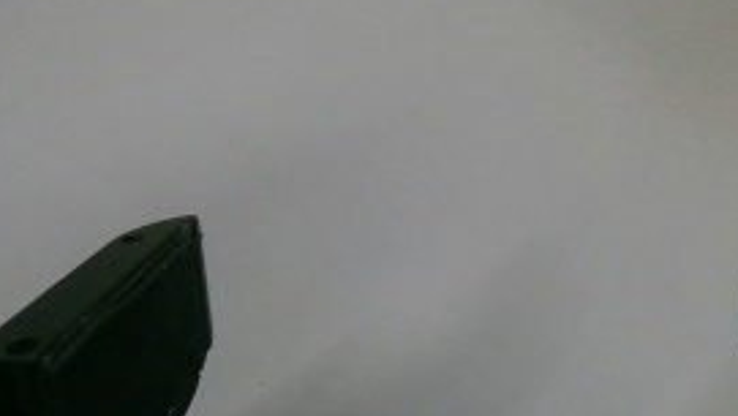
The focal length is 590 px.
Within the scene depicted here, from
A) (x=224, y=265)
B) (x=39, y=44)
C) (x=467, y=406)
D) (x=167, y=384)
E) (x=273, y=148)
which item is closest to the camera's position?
(x=167, y=384)

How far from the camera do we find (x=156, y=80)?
0.20 metres

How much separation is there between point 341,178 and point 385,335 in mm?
51

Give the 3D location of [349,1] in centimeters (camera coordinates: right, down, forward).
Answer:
(-0.7, -8.0, 23.0)

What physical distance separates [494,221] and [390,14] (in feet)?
0.34

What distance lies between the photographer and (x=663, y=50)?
0.22 meters

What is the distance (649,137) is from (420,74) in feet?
0.26

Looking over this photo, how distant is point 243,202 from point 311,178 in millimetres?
20

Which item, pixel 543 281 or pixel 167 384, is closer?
pixel 167 384

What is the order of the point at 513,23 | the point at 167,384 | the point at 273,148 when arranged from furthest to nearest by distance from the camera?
1. the point at 513,23
2. the point at 273,148
3. the point at 167,384

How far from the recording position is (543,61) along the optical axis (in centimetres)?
21.3

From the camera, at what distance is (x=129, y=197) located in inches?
6.50

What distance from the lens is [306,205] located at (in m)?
0.17

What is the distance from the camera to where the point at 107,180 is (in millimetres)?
168

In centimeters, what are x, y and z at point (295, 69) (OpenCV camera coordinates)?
(-2.5, -4.7, 20.2)

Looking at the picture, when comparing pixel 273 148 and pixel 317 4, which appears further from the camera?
pixel 317 4

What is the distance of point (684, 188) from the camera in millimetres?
177

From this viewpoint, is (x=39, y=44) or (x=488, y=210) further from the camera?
(x=39, y=44)

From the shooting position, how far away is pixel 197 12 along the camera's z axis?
22.0cm

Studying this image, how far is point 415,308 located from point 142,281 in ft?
0.28

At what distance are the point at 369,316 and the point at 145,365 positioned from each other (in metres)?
0.08

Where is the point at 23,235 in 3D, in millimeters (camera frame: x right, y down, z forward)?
(-87, 7, 156)

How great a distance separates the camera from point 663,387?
0.14m
